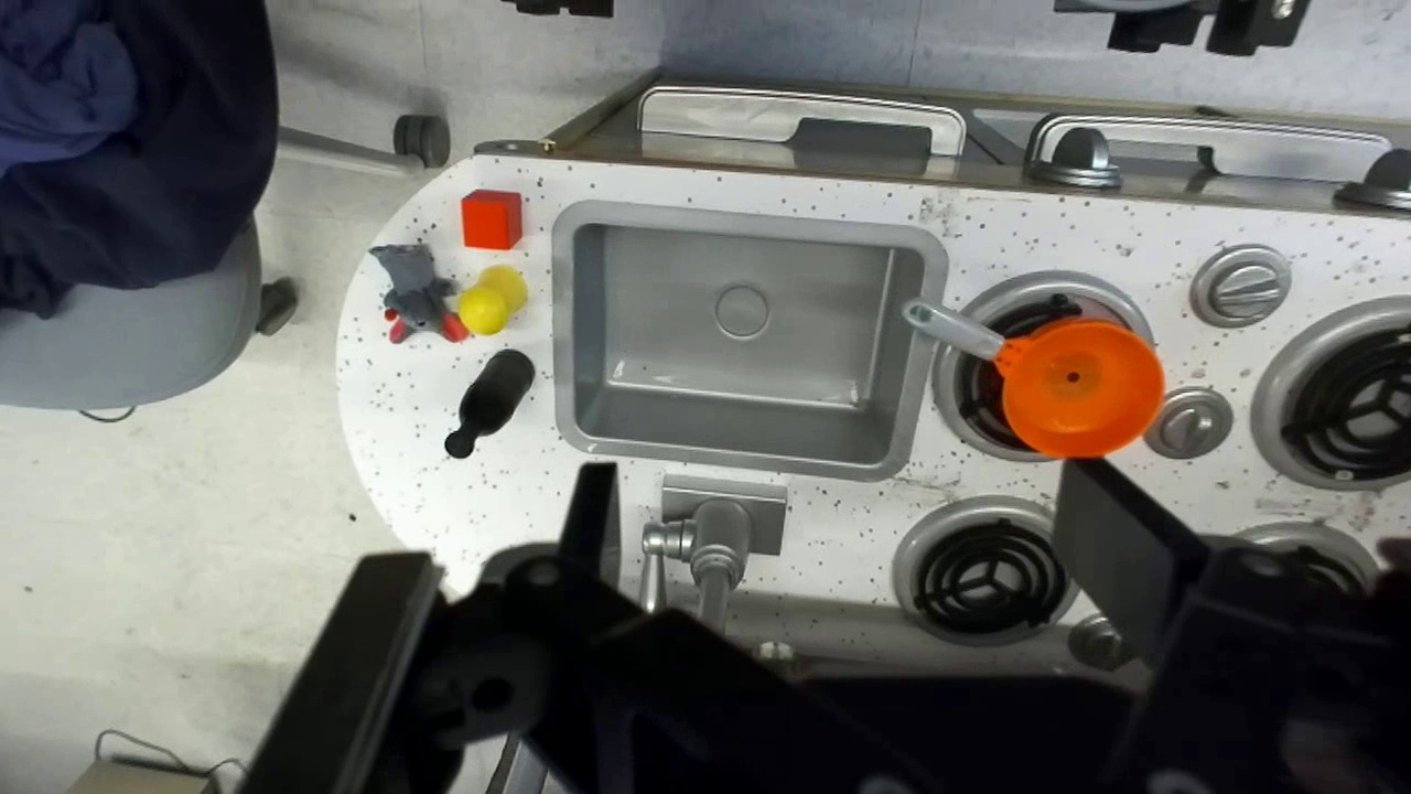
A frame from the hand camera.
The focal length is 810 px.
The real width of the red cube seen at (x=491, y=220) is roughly 3.5 centimeters.
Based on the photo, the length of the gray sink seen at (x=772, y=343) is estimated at 25.2 centimeters.
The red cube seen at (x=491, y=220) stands 2.8 centimeters high.
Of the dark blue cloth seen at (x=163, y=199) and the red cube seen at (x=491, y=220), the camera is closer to the red cube.
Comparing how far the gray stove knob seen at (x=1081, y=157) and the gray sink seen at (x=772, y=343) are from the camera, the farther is the gray sink.
